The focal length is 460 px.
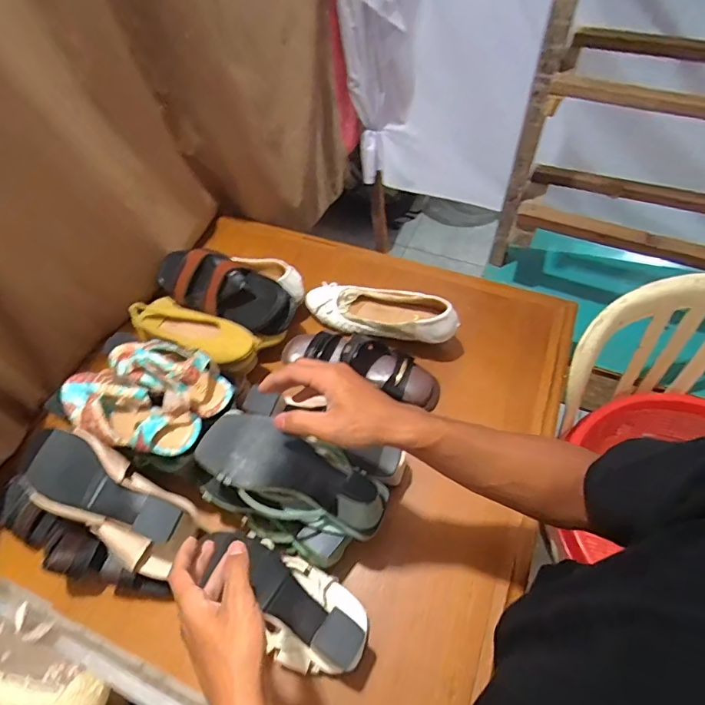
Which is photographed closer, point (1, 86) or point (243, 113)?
point (1, 86)

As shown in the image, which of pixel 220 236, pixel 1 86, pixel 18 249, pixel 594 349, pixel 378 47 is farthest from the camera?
pixel 220 236

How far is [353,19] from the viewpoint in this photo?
791 millimetres

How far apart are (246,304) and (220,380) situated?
160 mm

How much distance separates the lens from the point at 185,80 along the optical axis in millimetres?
713

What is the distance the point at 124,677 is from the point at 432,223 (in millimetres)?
1750

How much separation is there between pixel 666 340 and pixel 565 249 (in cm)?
34.4

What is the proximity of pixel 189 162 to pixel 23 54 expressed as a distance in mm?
357

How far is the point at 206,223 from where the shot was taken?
96.0 cm

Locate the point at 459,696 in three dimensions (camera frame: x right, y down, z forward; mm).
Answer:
(123, 393, 523)

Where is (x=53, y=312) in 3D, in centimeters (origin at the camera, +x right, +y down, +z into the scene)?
(-47.0, -6.3, 71.9)

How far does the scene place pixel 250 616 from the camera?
0.351 m

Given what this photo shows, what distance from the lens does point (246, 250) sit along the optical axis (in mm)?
985

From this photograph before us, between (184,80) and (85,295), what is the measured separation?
1.238 feet

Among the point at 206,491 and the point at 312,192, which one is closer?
the point at 206,491

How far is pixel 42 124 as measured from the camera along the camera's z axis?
54.5 centimetres

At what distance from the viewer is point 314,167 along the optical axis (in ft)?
3.387

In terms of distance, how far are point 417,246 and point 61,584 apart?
166.5 cm

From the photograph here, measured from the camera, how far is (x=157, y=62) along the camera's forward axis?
709mm

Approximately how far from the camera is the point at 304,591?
21.82 inches

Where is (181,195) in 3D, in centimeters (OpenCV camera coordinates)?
(-31.8, -29.2, 85.0)

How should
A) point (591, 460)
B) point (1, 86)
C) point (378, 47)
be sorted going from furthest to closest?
1. point (378, 47)
2. point (1, 86)
3. point (591, 460)

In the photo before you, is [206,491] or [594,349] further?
[594,349]
